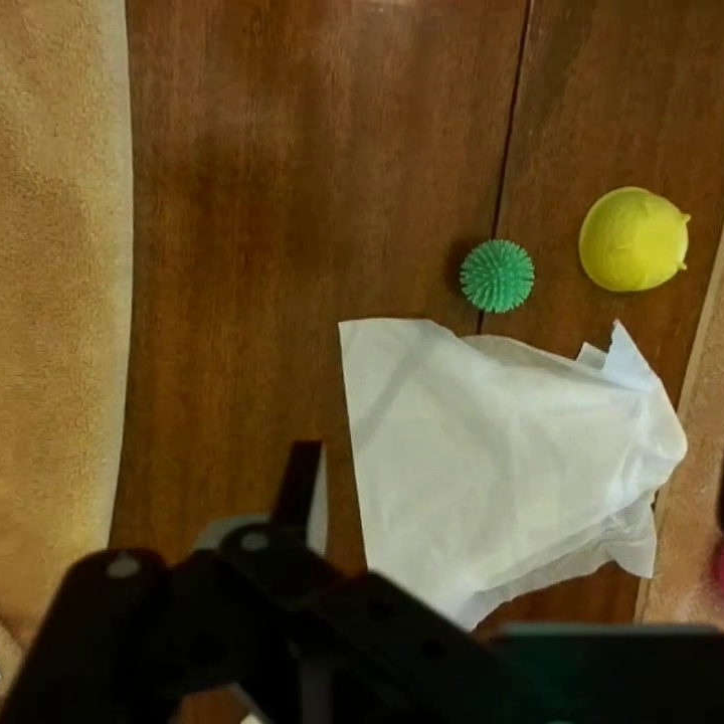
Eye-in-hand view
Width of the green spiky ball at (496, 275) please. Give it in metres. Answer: 0.040m wide.
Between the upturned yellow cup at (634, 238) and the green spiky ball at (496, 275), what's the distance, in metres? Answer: 0.078m
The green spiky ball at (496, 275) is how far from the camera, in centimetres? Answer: The camera is 38.7cm from the green spiky ball at (496, 275).
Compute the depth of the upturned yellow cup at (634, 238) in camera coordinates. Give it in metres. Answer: 0.396m.
